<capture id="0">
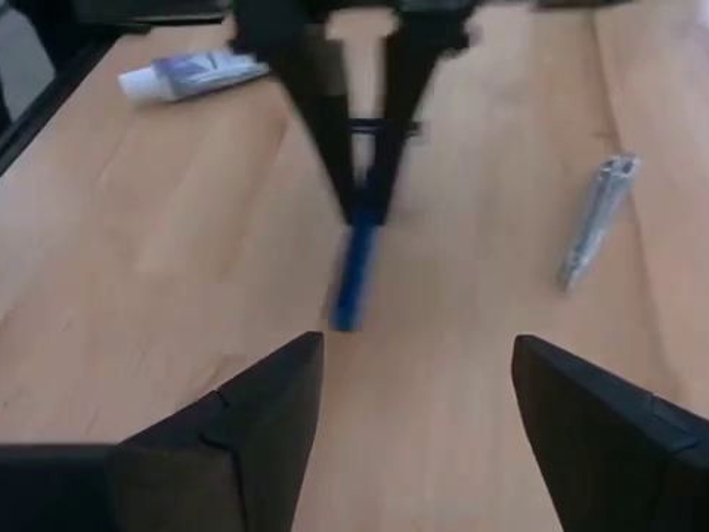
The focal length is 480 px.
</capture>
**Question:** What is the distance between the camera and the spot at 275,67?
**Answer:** 0.16 metres

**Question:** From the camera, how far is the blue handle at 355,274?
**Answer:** 0.17 metres

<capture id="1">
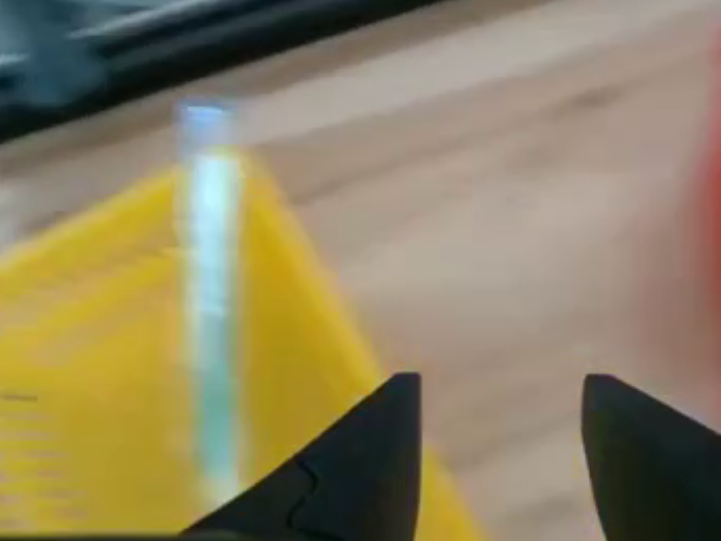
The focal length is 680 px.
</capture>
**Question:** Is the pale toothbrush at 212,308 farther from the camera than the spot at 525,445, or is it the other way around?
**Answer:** the spot at 525,445

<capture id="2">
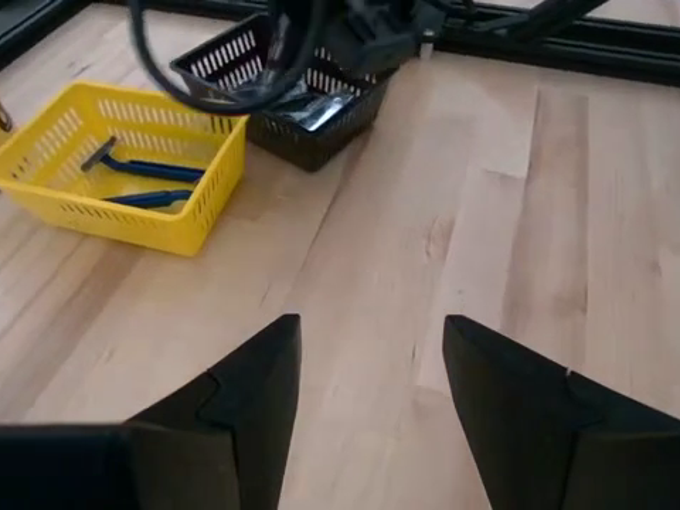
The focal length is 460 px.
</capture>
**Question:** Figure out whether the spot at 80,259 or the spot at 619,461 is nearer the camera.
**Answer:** the spot at 619,461

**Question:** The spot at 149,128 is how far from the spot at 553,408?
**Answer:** 0.37 metres

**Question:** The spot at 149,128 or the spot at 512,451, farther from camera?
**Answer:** the spot at 149,128

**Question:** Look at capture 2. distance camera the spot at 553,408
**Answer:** 0.06 metres

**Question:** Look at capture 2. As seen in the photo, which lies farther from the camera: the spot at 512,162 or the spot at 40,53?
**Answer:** the spot at 40,53

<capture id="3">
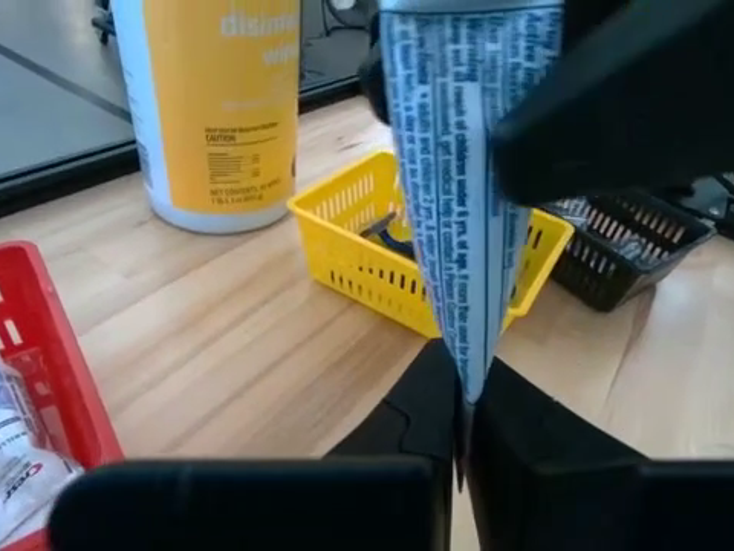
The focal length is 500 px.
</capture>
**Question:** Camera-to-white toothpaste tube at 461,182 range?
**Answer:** 0.07 metres

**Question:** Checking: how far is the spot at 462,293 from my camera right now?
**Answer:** 0.08 metres

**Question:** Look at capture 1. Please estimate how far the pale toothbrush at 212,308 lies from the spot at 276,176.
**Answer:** 0.09 metres

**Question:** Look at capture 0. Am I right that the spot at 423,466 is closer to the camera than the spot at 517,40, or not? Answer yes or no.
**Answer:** yes

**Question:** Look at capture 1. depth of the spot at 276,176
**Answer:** 0.26 metres

